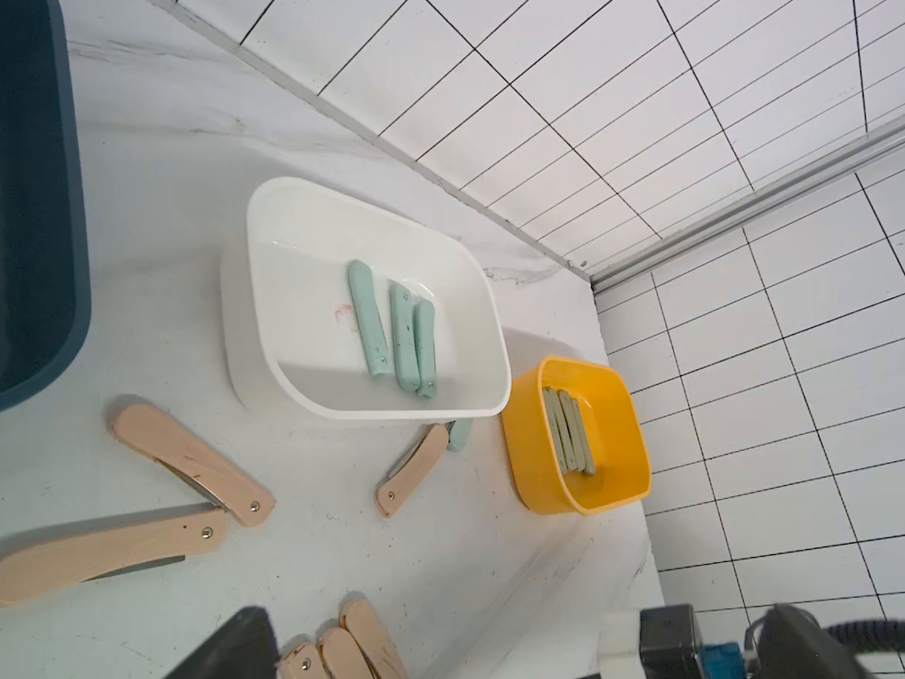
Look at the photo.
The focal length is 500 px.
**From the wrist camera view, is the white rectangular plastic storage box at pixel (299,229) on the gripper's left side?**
Yes

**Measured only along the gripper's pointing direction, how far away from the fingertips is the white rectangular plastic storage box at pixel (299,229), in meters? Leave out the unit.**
0.323

